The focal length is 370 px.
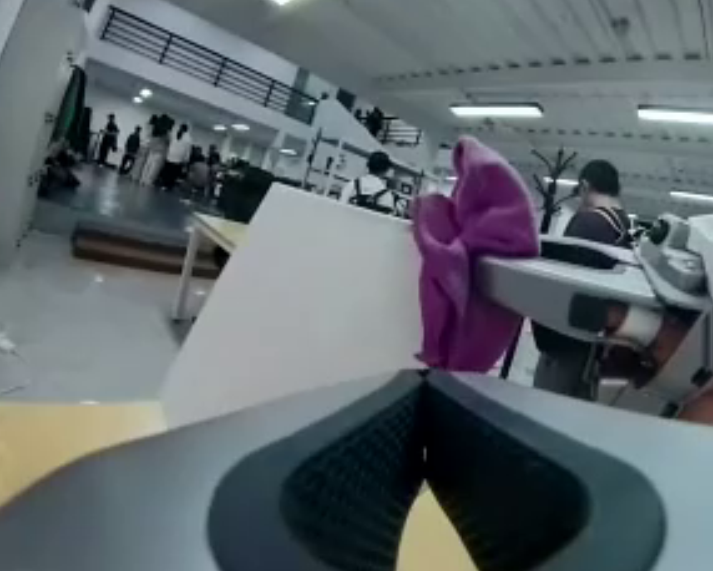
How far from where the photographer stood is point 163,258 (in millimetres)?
3532

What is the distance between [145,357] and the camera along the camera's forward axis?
6.665 feet

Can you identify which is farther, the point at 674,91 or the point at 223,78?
the point at 223,78

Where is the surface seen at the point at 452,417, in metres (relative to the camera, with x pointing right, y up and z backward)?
(0.025, -0.037, -0.103)

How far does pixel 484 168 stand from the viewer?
201 millimetres

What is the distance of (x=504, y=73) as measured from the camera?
319.3 centimetres

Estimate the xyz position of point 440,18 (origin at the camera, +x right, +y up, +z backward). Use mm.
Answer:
(675, 2277, -2638)

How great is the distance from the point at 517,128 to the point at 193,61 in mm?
4935

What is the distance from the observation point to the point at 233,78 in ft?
16.589

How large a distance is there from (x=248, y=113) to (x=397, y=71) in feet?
7.906

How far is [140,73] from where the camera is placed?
16.516 ft

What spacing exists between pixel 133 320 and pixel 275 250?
2.573 meters

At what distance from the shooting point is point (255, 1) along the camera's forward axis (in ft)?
10.539

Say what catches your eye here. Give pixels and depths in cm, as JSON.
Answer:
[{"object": "shade", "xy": [295, 307], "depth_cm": 22.8}, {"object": "cloth", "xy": [474, 248], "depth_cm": 20.4}]

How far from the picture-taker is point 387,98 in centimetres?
441.6

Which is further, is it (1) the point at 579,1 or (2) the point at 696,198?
(2) the point at 696,198

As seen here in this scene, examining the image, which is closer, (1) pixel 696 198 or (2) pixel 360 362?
(2) pixel 360 362

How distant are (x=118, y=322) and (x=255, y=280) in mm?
2493
